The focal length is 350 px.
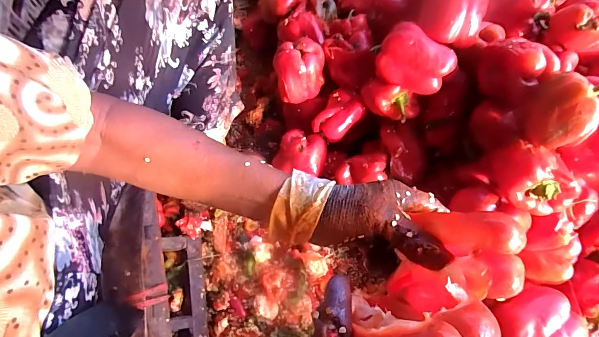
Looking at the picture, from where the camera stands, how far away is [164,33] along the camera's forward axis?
37.4 cm

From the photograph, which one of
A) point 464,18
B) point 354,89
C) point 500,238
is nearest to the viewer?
point 500,238

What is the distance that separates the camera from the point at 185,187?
1.006 ft

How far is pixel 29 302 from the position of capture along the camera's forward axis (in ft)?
0.835

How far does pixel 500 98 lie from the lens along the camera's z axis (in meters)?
0.519

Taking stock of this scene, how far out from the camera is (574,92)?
41.4cm

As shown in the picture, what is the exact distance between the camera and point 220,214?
668 millimetres

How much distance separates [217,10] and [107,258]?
338 millimetres

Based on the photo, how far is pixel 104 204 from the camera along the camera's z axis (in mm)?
372

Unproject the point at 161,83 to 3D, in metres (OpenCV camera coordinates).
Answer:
(-0.158, -0.098, 0.395)

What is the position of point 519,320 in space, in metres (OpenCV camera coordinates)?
(0.278, 0.192, 0.437)

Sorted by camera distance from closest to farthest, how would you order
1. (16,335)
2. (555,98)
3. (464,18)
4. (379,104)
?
(16,335) → (555,98) → (464,18) → (379,104)

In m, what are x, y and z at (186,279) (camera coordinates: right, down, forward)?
(-0.204, 0.201, 0.625)

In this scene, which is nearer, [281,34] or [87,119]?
[87,119]

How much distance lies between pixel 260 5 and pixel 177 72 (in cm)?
47.5

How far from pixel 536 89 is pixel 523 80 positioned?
20mm

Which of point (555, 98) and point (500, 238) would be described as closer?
point (500, 238)

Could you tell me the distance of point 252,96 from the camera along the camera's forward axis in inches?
29.70

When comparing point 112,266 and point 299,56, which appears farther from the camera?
point 299,56

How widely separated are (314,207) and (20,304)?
0.224 m

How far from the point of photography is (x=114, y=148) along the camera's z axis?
298 mm

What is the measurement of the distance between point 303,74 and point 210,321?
463 mm

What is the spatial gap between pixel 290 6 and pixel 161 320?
62.0 cm
